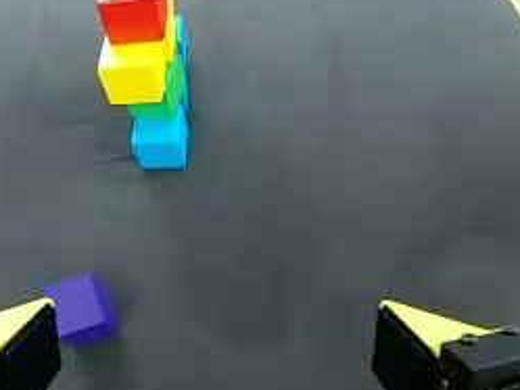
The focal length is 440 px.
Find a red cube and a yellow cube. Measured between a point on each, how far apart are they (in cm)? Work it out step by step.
Red cube: pixel (132, 1), depth ≈ 20.6 cm
Yellow cube: pixel (132, 69), depth ≈ 22.4 cm
Offset across the image ≈ 3.2 cm
Depth offset = 22.4 - 20.6 = 1.8 cm
Total distance = √(offset across the image² + depth offset²) = √(3.2² + 1.8²) = 3.7 cm
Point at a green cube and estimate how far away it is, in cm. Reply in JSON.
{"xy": [145, 111], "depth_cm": 26.5}
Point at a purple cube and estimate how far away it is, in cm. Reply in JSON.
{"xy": [84, 313], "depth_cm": 21.2}
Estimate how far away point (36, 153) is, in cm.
30.6
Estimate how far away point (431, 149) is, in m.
0.281
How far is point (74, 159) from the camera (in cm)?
30.1
